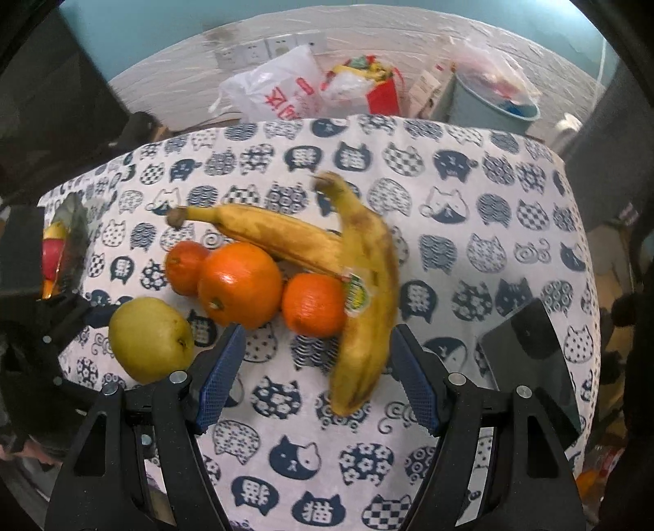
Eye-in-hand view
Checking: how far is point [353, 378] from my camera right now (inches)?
5.8
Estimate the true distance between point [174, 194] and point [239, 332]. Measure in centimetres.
22.5
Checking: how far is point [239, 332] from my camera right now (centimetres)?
10.7
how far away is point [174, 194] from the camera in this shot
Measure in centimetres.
25.2
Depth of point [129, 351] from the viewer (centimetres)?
13.0
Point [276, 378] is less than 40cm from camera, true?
Yes
